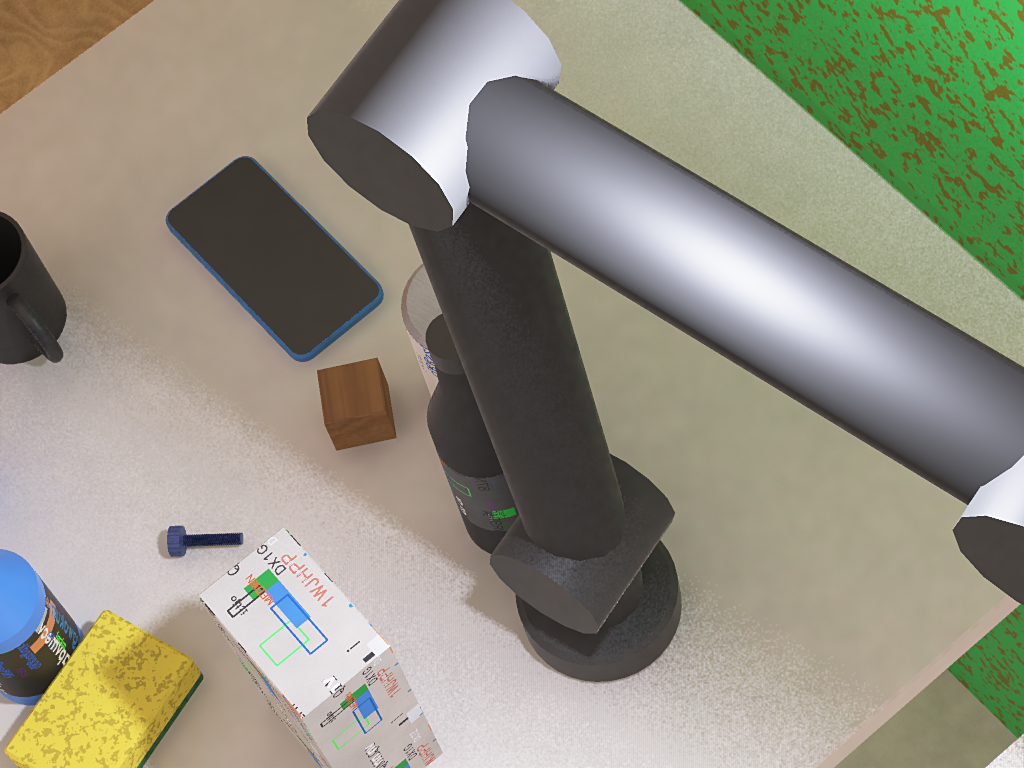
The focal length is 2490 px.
the sponge seen at [107, 701] z distance from camera	1.48m
the cube seen at [356, 404] z distance from camera	1.54m
distance from camera to the mug seen at [27, 300]	1.59m
